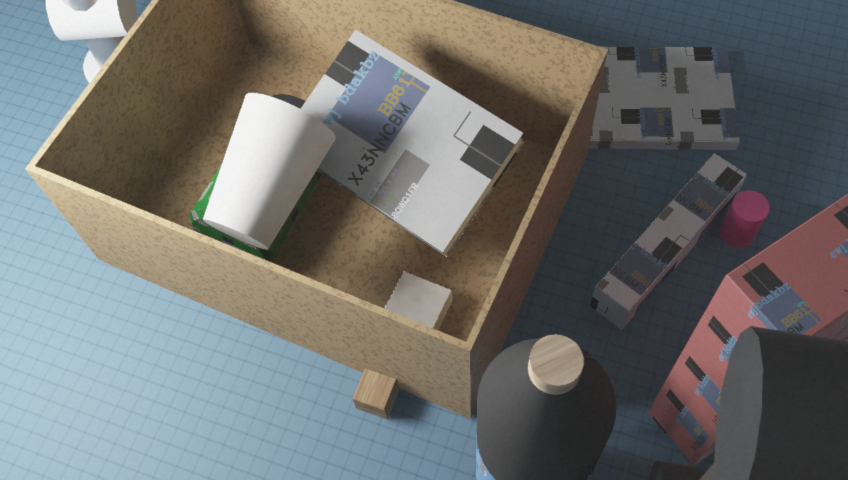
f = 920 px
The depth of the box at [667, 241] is 84.1 cm.
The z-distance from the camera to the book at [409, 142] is 80.8 cm.
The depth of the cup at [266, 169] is 74.0 cm.
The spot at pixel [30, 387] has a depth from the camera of 85.2 cm.
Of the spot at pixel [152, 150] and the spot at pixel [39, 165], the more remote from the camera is the spot at pixel [152, 150].
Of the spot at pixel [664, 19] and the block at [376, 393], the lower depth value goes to the block at [376, 393].
